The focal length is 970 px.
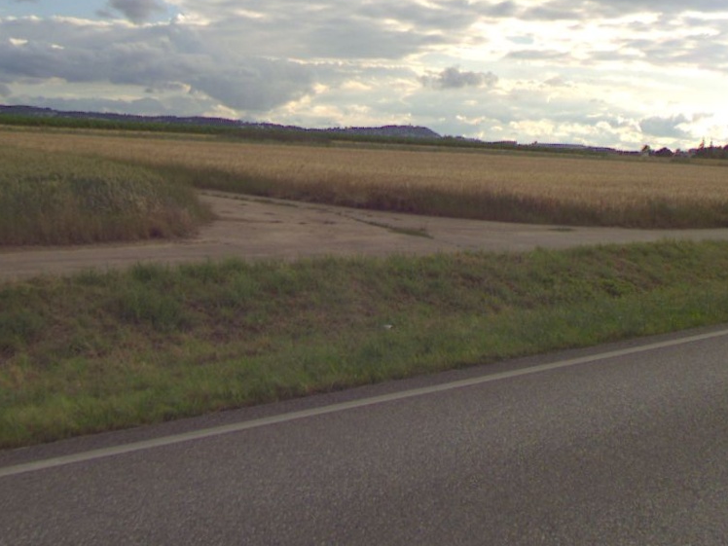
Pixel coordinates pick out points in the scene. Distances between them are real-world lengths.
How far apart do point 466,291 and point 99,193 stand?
25.5 ft

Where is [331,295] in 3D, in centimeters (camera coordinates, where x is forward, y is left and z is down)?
(1181, 40, 25)

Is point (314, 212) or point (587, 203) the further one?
point (587, 203)

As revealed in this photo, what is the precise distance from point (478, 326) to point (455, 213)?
49.4ft

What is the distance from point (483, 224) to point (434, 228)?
2240 mm

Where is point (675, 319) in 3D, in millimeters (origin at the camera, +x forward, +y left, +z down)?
(10237, -3226, 444)

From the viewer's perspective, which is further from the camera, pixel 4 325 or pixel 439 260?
pixel 439 260

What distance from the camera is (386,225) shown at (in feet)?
67.3

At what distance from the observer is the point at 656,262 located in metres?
16.9

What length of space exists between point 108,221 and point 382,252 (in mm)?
4362

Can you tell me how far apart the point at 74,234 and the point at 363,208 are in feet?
36.6

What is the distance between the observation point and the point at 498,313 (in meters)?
11.3

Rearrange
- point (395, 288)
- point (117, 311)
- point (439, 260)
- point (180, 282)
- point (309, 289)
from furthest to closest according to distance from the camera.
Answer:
point (439, 260)
point (395, 288)
point (309, 289)
point (180, 282)
point (117, 311)

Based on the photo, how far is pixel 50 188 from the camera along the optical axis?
51.2ft

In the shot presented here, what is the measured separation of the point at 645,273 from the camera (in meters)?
16.1

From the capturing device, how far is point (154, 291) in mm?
10531

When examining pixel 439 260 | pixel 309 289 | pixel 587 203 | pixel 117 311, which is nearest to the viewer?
pixel 117 311

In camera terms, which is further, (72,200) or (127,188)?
(127,188)

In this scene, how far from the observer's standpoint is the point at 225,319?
34.6ft

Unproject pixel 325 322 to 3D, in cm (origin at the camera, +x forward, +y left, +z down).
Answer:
(1104, 45, 53)

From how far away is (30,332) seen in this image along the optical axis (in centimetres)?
920

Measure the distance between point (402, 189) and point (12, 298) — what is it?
17500 millimetres

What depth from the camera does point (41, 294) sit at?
9.95 metres
